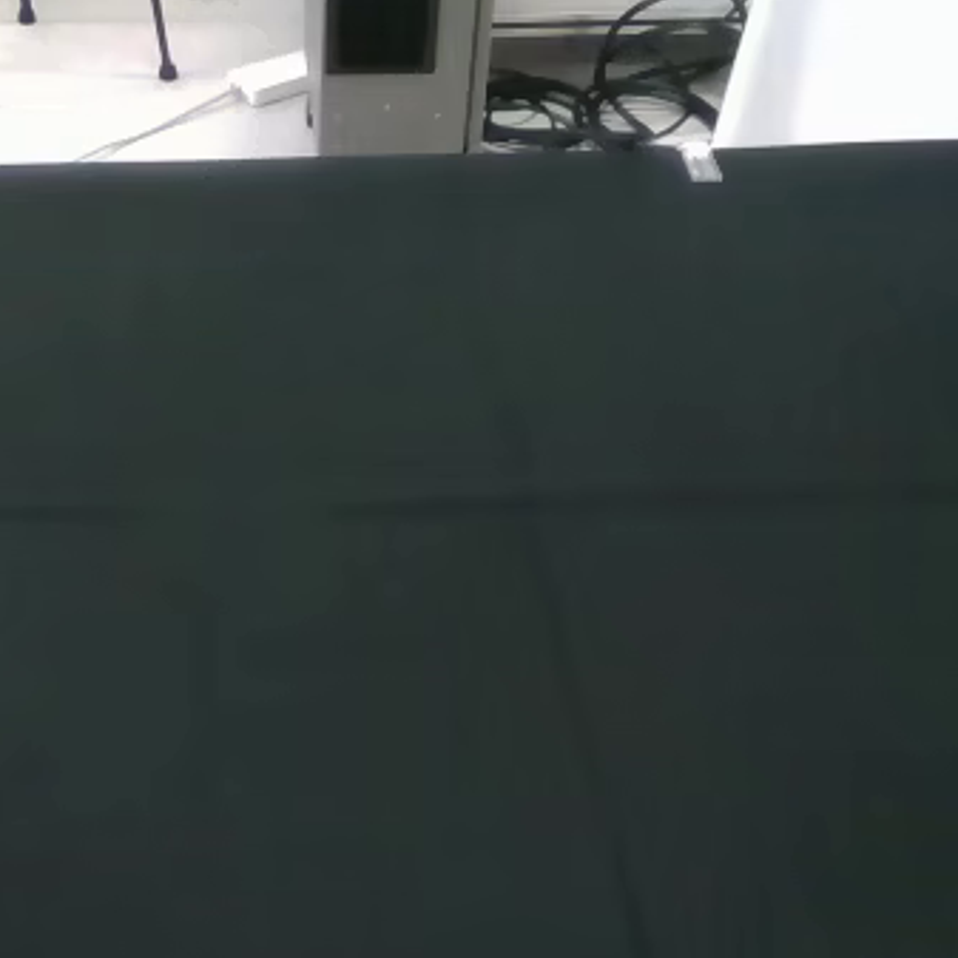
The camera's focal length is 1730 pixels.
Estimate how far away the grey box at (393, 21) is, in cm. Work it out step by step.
True span ~ 23.1 cm
Endpoints: (308, 21), (493, 21)
Span in the image = 493 - 308 = 185 px
Depth = focal length * true span / span in the image = 1730 * 23.1 / 185 = 216.0 cm
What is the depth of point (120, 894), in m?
0.63
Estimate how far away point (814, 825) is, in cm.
65.5
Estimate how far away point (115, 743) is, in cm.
68.5
